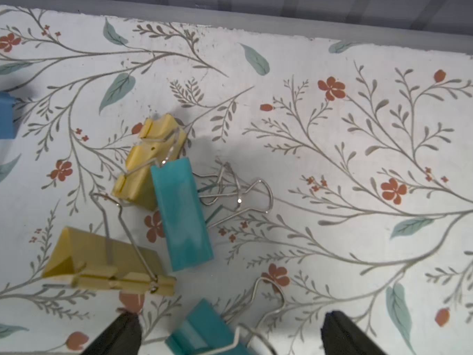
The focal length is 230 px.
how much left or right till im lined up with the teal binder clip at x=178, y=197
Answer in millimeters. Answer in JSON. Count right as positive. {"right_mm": -24}
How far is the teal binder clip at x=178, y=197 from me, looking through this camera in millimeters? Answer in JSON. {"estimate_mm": 115}
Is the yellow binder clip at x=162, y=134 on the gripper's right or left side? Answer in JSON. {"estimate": "left"}
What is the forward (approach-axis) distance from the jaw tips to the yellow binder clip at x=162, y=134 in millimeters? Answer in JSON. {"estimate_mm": 65}
